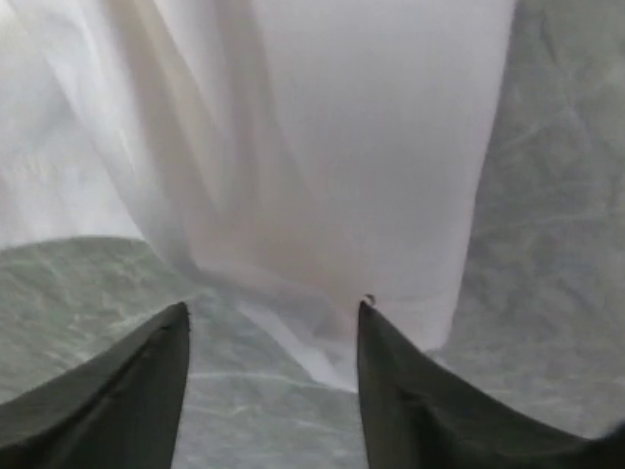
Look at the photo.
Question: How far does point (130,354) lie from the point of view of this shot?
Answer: about 106 mm

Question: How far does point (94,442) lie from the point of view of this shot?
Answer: about 79 mm

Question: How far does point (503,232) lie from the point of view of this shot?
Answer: about 170 mm

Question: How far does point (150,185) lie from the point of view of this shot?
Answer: about 125 mm

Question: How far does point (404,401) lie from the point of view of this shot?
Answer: about 87 mm

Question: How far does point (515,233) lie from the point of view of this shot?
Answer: about 170 mm

